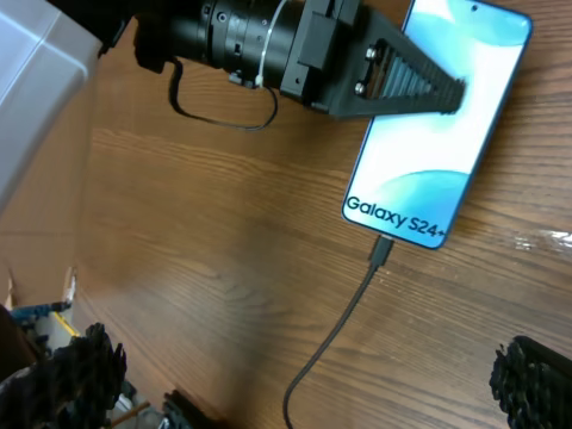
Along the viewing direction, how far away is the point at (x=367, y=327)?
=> 37.8 cm.
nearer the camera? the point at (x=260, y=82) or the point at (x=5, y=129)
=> The point at (x=5, y=129).
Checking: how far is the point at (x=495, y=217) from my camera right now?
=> 29.9 cm.
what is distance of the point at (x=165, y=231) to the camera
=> 62.3 cm.
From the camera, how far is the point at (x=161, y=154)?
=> 63.4 cm.
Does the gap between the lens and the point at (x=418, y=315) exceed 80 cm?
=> No.
